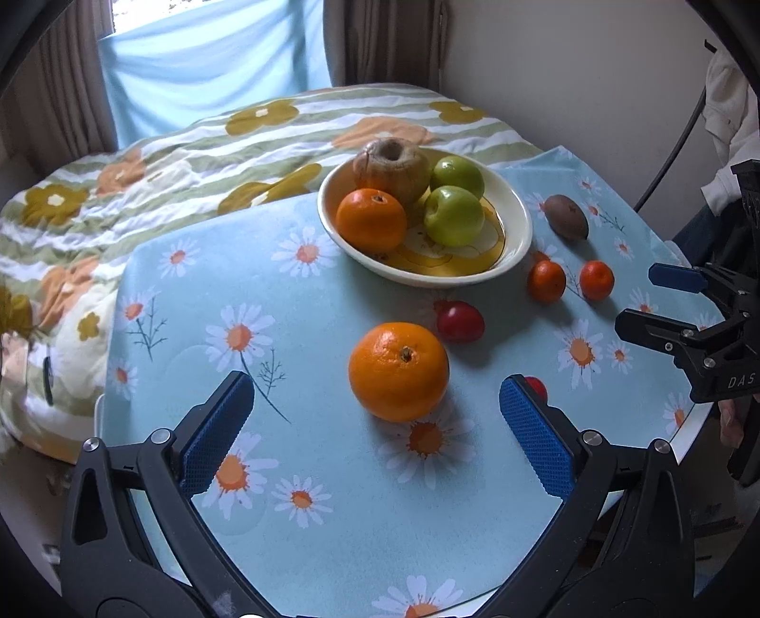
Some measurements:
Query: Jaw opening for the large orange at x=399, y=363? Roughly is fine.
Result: 0.06 meters
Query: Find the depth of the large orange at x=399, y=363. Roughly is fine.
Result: 0.15 meters
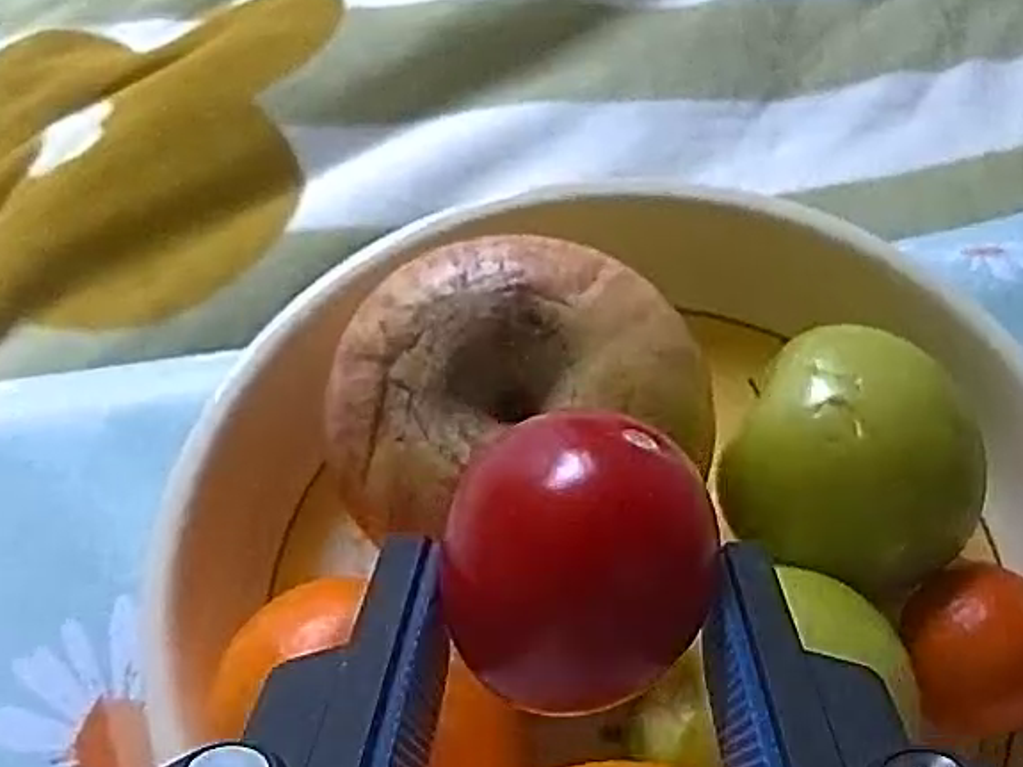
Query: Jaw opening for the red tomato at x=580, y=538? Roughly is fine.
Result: 0.03 meters
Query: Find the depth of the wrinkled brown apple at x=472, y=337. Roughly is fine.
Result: 0.19 meters
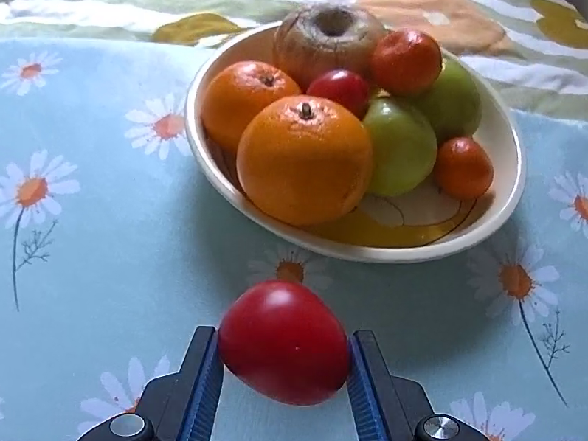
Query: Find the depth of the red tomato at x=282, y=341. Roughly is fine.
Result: 0.10 meters
